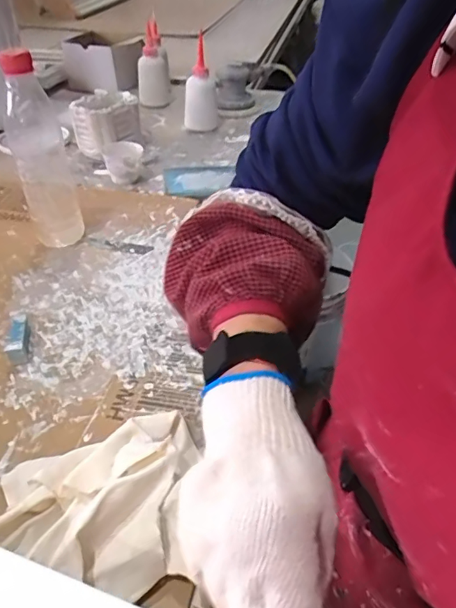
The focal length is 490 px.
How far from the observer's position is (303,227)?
331mm

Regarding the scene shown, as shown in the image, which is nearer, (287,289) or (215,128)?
(287,289)

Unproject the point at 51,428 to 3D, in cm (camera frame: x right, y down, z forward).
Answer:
(-14.9, 10.6, 41.3)

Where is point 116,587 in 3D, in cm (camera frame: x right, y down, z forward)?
(-6.9, 17.5, 30.3)

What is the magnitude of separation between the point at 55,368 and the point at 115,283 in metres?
0.137

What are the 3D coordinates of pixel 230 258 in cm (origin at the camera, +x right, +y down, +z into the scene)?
(0.2, -3.0, 32.0)

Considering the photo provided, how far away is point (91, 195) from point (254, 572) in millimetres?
600

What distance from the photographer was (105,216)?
2.191 ft

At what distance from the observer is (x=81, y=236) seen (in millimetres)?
632

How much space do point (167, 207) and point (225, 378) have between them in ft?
1.520

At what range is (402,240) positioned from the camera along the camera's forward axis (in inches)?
6.95

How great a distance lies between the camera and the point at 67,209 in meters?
0.600

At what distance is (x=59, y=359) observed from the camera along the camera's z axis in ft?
1.561

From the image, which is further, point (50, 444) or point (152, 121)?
point (152, 121)

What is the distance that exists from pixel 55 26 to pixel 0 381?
1577 millimetres

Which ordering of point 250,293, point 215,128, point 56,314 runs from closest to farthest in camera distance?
1. point 250,293
2. point 56,314
3. point 215,128

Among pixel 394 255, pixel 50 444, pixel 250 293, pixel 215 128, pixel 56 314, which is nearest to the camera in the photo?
pixel 394 255

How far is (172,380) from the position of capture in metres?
0.457

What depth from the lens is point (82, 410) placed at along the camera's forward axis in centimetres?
42.8

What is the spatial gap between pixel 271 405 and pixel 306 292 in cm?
8.9

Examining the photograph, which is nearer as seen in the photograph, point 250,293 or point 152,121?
point 250,293

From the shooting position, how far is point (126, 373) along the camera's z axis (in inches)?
18.21

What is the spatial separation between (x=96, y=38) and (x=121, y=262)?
2.692 ft
